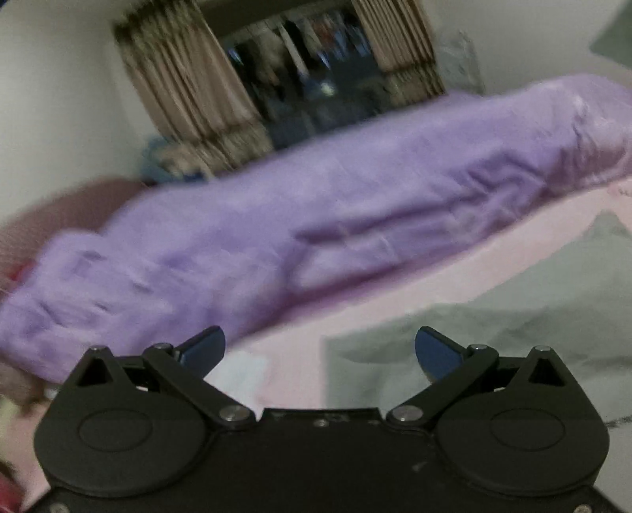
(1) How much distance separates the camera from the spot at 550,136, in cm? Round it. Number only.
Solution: 31
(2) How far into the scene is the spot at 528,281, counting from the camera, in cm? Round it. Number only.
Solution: 22
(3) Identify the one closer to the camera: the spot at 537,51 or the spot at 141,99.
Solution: spot at 537,51
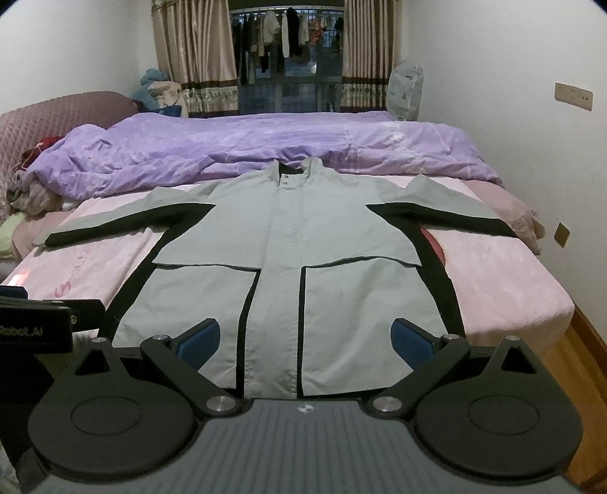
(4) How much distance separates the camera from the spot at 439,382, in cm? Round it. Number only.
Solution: 6
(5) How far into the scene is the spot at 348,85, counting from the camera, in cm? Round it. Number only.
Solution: 238
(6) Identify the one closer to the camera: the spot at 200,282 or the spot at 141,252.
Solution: spot at 200,282
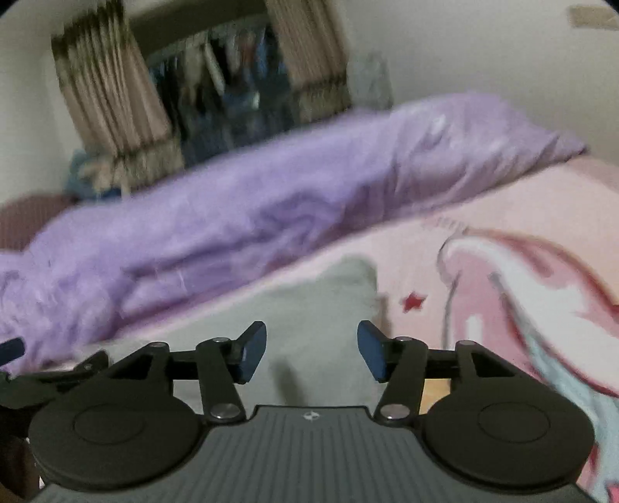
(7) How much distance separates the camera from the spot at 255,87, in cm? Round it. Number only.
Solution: 247
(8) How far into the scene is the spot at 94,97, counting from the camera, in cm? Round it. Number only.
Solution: 151
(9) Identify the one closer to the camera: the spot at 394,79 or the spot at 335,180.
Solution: spot at 335,180
